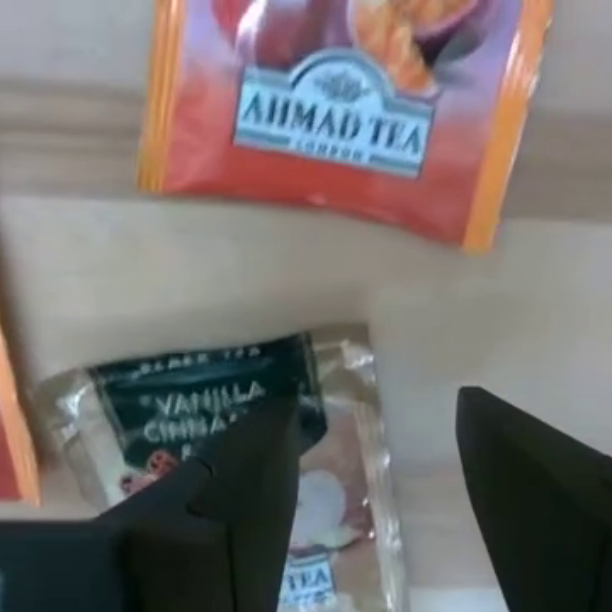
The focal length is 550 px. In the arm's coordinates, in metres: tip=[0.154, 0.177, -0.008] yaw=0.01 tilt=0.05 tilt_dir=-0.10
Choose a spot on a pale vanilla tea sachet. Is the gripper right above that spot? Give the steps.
Pale vanilla tea sachet: pixel (347, 446)
Where the gripper would land: (378, 393)
Gap right in the image ≈ -0.006 m
Gap up in the image ≈ -0.012 m
Image right, in the arm's axes = (cos(yaw), sin(yaw)) = (cos(0.01), sin(0.01)) = (1.000, 0.010)
Image up, in the arm's axes = (-sin(yaw), cos(yaw)) = (-0.010, 1.000)
Move = gap right × image right + gap up × image up = -0.006 × (1.000, 0.010) + (-0.012) × (-0.010, 1.000) = (-0.006, -0.012) m
Goal = tip + move = (0.154, 0.177) + (-0.006, -0.012) = (0.148, 0.165) m
Length of the move = √((-0.006)² + (-0.012)²) = 0.013 m
Lined up (within 0.02 m)? 0.013 < 0.02, so yes
